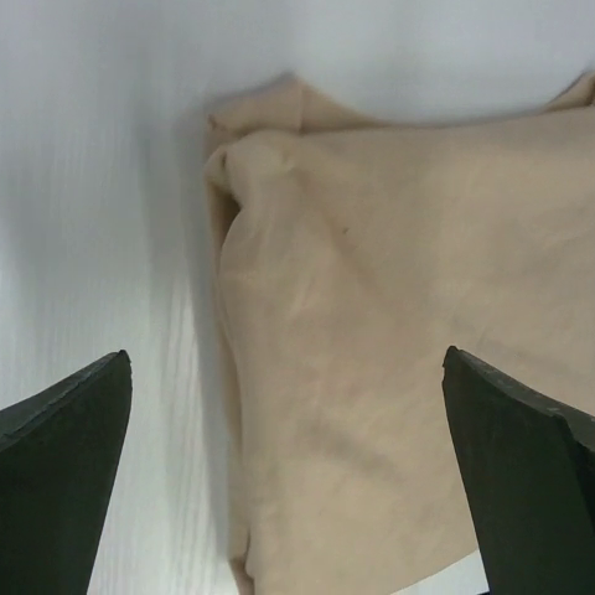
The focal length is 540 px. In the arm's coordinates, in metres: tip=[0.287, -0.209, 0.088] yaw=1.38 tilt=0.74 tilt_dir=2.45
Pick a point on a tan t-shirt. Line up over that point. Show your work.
Tan t-shirt: at (455, 310)
Where the gripper would land: (221, 310)
Offset right in the picture ≈ 0.118 m
Offset up in the picture ≈ -0.013 m
Picture right, in the arm's axes = (cos(yaw), sin(yaw)) = (cos(1.38), sin(1.38)) = (0.190, 0.982)
Picture up, in the arm's axes = (-sin(yaw), cos(yaw)) = (-0.982, 0.190)
Move = offset right * picture right + offset up * picture up = 0.118 * (0.190, 0.982) + (-0.013) * (-0.982, 0.190) = (0.035, 0.113) m
New position = tip + move = (0.287, -0.209) + (0.035, 0.113) = (0.322, -0.096) m
Length of the move = sqrt(0.035^2 + 0.113^2) = 0.118 m
Lined up to begin with (within 0.02 m)? 0.118 >= 0.02, so no
